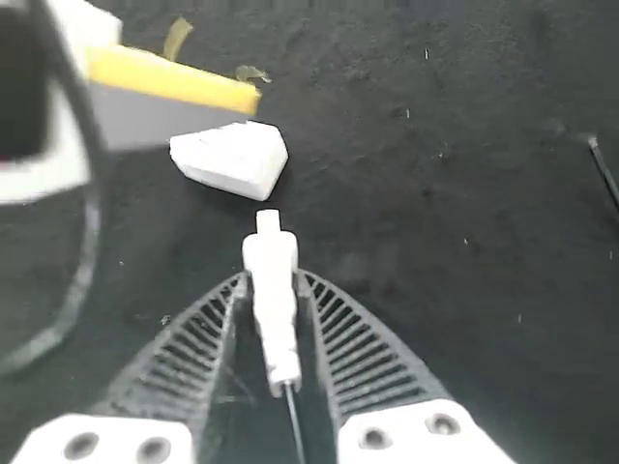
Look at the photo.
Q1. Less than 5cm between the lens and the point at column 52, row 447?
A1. Nope.

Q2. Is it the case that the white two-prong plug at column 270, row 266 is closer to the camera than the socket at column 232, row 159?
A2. Yep.

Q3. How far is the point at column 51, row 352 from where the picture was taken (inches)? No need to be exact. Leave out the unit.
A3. 8

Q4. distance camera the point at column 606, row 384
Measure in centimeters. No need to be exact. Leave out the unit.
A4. 16

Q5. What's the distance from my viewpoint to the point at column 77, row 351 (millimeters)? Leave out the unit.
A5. 194

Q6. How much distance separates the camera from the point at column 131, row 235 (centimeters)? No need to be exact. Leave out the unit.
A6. 21

